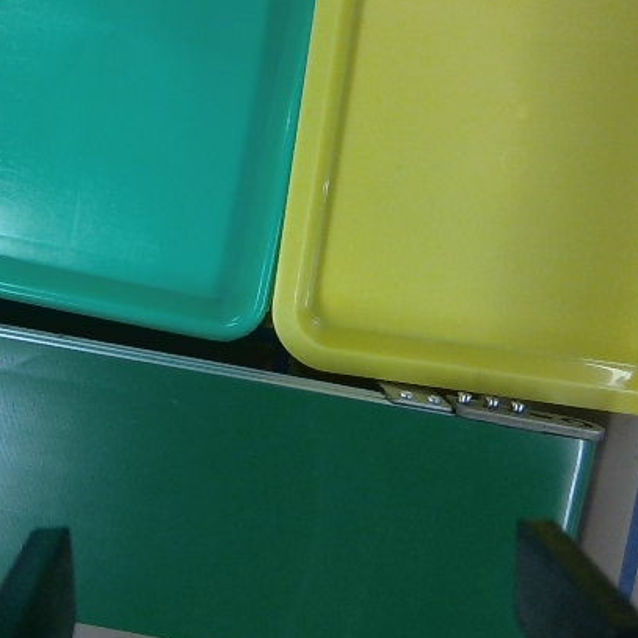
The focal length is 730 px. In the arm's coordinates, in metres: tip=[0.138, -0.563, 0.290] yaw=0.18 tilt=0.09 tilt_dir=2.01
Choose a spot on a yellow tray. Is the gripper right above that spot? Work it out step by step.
Yellow tray: pixel (508, 226)
Going straight down, the gripper lands at: (269, 376)
Error right in the image ≈ 0.145 m
Error up in the image ≈ 0.078 m
Image right, in the arm's axes = (cos(yaw), sin(yaw)) = (cos(0.18), sin(0.18)) = (0.984, 0.179)
Image up, in the arm's axes = (-sin(yaw), cos(yaw)) = (-0.179, 0.984)
Move = error right · image right + error up · image up = 0.145 · (0.984, 0.179) + 0.078 · (-0.179, 0.984) = (0.129, 0.103) m
Goal = tip + move = (0.138, -0.563) + (0.129, 0.103) = (0.267, -0.460) m
Length of the move = √(0.129² + 0.103²) = 0.165 m
Lined up (within 0.02 m)? 0.165 ≥ 0.02, so no
